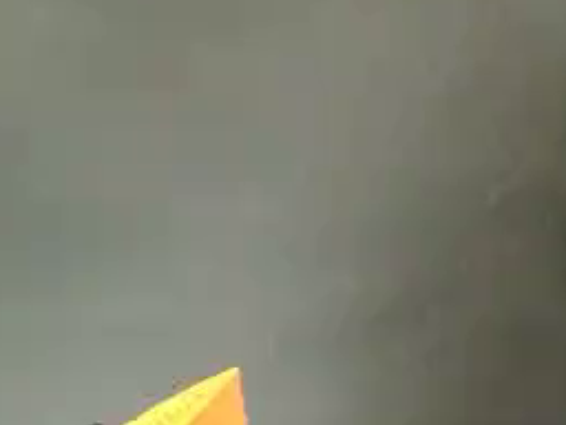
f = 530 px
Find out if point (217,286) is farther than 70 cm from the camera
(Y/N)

N

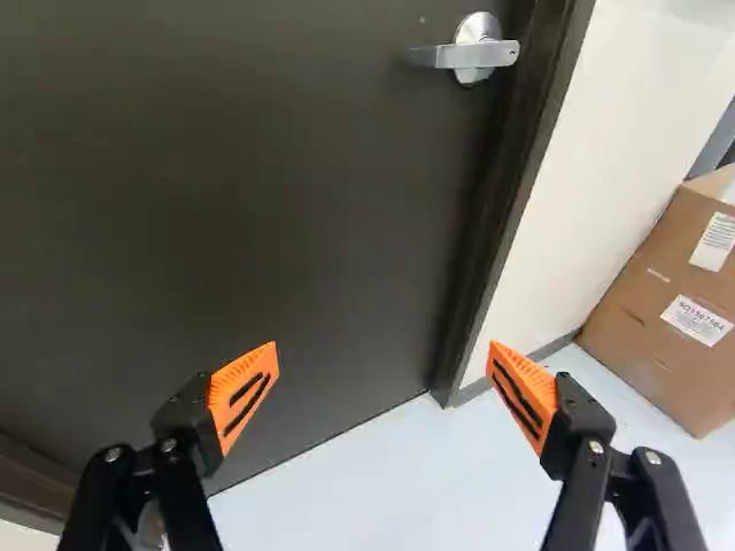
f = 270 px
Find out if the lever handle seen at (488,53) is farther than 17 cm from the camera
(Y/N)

Y

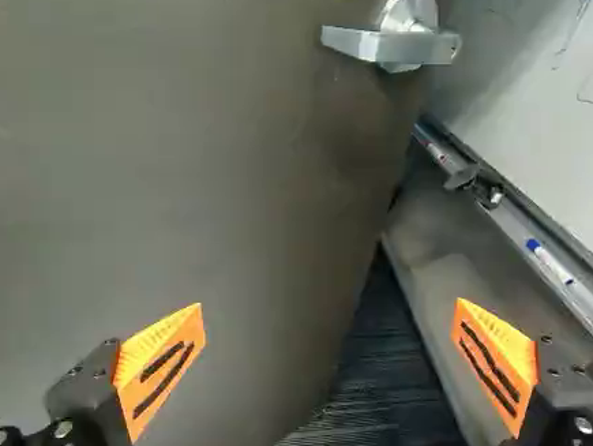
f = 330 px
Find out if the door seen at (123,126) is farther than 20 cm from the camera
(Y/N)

Y

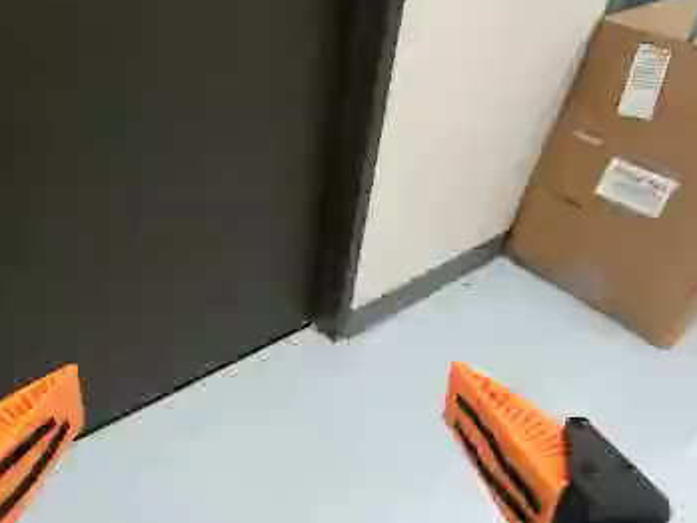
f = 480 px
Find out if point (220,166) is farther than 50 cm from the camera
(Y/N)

Y

